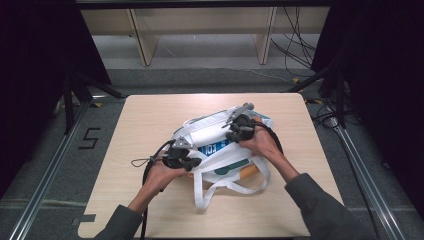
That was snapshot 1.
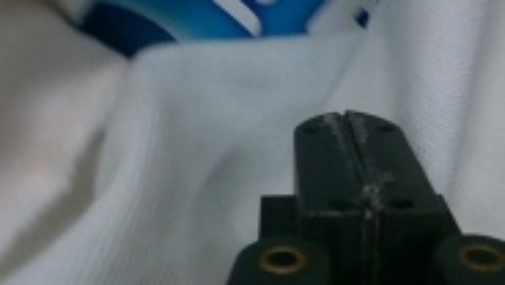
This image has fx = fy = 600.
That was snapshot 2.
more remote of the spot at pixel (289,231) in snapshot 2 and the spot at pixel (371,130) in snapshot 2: the spot at pixel (371,130) in snapshot 2
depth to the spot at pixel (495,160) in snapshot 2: 113 millimeters
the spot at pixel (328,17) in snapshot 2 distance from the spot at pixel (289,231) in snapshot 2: 57 millimeters
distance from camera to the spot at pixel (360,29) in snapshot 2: 123 millimeters
